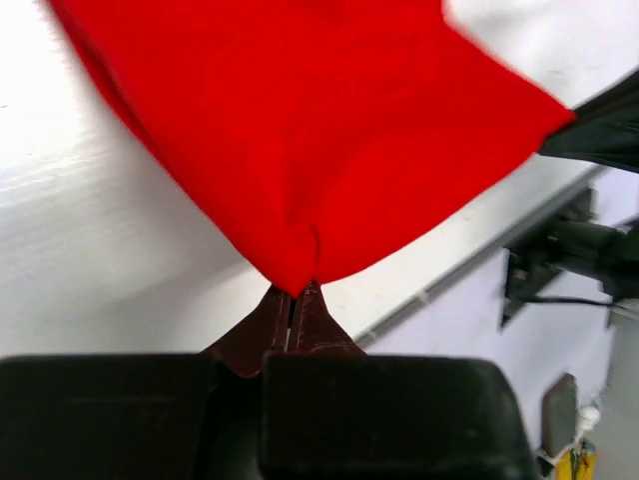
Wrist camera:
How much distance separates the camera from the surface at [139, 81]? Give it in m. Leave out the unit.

0.177

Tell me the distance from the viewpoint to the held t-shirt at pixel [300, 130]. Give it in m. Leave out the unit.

0.210

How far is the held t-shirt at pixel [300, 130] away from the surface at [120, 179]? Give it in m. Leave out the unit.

0.095

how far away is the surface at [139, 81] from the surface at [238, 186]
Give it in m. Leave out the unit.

0.064

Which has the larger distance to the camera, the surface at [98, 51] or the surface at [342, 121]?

surface at [342, 121]

